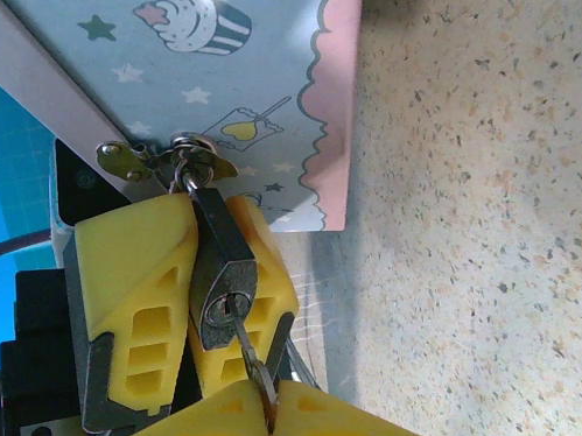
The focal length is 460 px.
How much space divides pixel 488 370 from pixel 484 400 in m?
0.014

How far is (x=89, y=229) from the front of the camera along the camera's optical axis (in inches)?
4.56

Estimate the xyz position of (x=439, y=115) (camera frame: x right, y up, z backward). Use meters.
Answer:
(0.050, 0.035, -0.159)

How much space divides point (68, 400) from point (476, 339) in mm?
143

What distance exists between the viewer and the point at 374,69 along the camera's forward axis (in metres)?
0.204

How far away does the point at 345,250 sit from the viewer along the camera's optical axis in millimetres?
305

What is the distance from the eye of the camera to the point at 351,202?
275mm

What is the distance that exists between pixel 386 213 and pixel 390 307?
0.053 m

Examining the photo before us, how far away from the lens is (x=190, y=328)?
12.4 cm

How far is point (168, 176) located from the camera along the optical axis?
0.130 meters

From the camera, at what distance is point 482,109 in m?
0.136

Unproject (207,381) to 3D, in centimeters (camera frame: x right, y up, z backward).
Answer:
(-2.4, -4.7, -12.9)

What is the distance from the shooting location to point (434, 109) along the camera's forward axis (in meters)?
0.162

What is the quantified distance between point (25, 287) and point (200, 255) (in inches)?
3.50

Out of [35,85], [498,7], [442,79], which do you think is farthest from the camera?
[442,79]

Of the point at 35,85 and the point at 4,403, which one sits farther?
the point at 4,403

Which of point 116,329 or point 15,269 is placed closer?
point 116,329

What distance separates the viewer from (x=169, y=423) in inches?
2.79

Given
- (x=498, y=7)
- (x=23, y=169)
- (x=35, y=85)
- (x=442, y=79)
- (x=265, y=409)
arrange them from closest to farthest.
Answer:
(x=265, y=409), (x=35, y=85), (x=498, y=7), (x=442, y=79), (x=23, y=169)

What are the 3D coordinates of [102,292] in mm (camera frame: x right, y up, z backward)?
(-45, -18, -105)

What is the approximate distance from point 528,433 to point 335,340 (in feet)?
0.849

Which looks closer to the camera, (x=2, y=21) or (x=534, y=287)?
(x=2, y=21)
